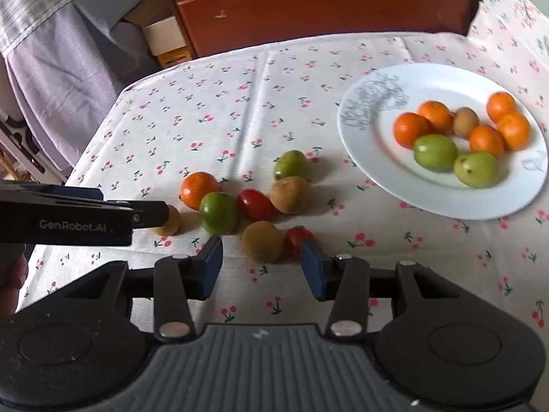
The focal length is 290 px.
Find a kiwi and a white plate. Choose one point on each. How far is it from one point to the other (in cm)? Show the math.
Kiwi: pixel (262, 239), depth ≈ 17.9 cm
White plate: pixel (378, 97), depth ≈ 26.1 cm
Offset in the image plane ≈ 16.1 cm
Depth offset = 26.1 - 17.9 = 8.2 cm
Straight-line distance = sqrt(offset in the image plane^2 + depth offset^2) = sqrt(16.1^2 + 8.2^2) = 18.1 cm
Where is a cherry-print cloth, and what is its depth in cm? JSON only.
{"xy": [223, 115], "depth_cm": 31.8}
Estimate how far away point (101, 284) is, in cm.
7.4
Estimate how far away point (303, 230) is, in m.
0.184
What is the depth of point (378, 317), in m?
0.143
